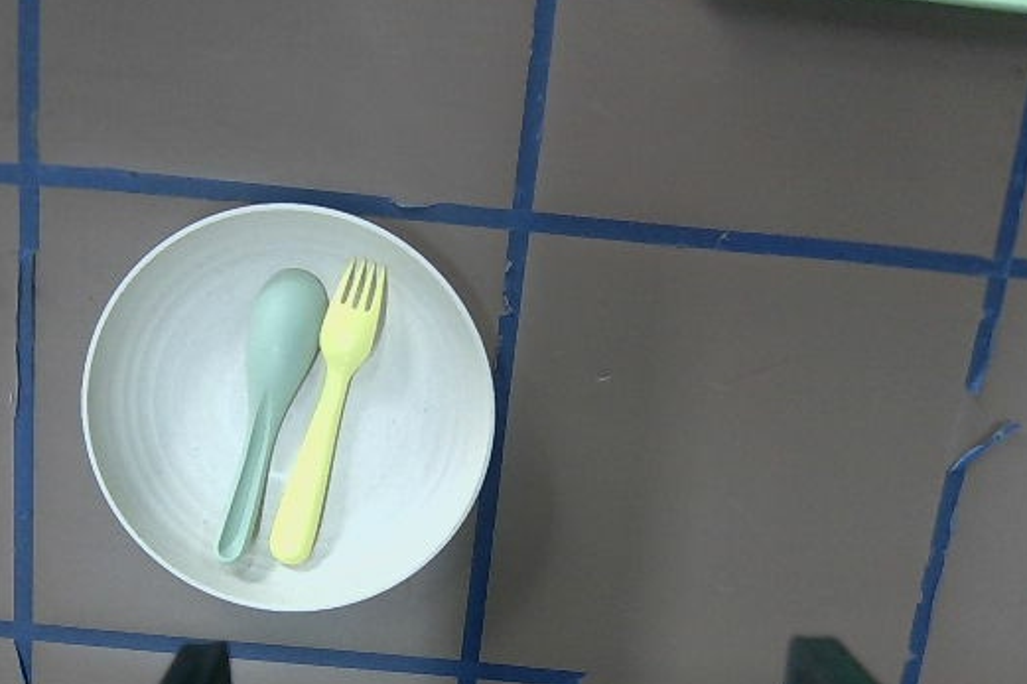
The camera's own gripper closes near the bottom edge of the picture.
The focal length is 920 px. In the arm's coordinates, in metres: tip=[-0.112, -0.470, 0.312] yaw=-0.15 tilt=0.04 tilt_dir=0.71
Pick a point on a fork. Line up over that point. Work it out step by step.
Fork: at (347, 336)
Spot straight below the gripper: (461, 416)
Error right in the image ~ -0.054 m
Error up in the image ~ 0.040 m
Image right, in the arm's axes = (cos(yaw), sin(yaw)) = (cos(-0.15), sin(-0.15)) = (0.989, -0.149)
Image up, in the arm's axes = (-sin(yaw), cos(yaw)) = (0.149, 0.989)
Move = error right * image right + error up * image up = -0.054 * (0.989, -0.149) + 0.040 * (0.149, 0.989) = (-0.047, 0.048) m
Target = tip + move = (-0.112, -0.470) + (-0.047, 0.048) = (-0.159, -0.422) m
Distance to move = sqrt((-0.047)**2 + 0.048**2) = 0.067 m
Already lined up (within 0.02 m)? 0.067 >= 0.02, so no
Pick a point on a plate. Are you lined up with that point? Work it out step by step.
Plate: at (162, 377)
Spot straight below the gripper: (461, 416)
Error right in the image ~ -0.145 m
Error up in the image ~ 0.021 m
Image right, in the arm's axes = (cos(yaw), sin(yaw)) = (cos(-0.15), sin(-0.15)) = (0.989, -0.149)
Image up, in the arm's axes = (-sin(yaw), cos(yaw)) = (0.149, 0.989)
Move = error right * image right + error up * image up = -0.145 * (0.989, -0.149) + 0.021 * (0.149, 0.989) = (-0.140, 0.042) m
Target = tip + move = (-0.112, -0.470) + (-0.140, 0.042) = (-0.252, -0.428) m
Distance to move = sqrt((-0.140)**2 + 0.042**2) = 0.146 m
Lined up (within 0.02 m)? 0.146 >= 0.02, so no
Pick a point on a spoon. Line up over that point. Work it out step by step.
Spoon: at (290, 308)
Spot straight below the gripper: (461, 416)
Error right in the image ~ -0.080 m
Error up in the image ~ 0.054 m
Image right, in the arm's axes = (cos(yaw), sin(yaw)) = (cos(-0.15), sin(-0.15)) = (0.989, -0.149)
Image up, in the arm's axes = (-sin(yaw), cos(yaw)) = (0.149, 0.989)
Move = error right * image right + error up * image up = -0.080 * (0.989, -0.149) + 0.054 * (0.149, 0.989) = (-0.071, 0.065) m
Target = tip + move = (-0.112, -0.470) + (-0.071, 0.065) = (-0.183, -0.405) m
Distance to move = sqrt((-0.071)**2 + 0.065**2) = 0.096 m
Already lined up (within 0.02 m)? 0.096 >= 0.02, so no
